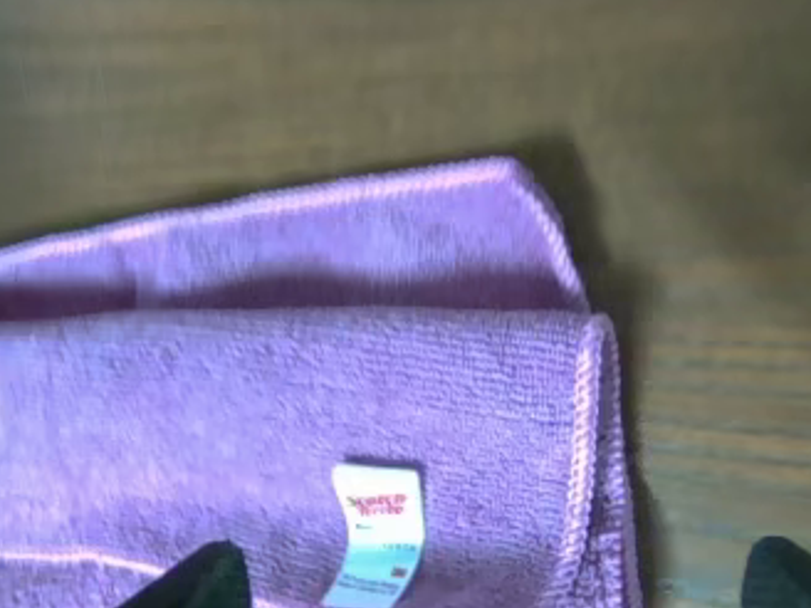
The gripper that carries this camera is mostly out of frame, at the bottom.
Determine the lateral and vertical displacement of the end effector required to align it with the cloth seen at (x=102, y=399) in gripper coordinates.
10.7 centimetres left, 4.3 centimetres down

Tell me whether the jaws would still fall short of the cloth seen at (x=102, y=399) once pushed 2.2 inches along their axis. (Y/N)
Y

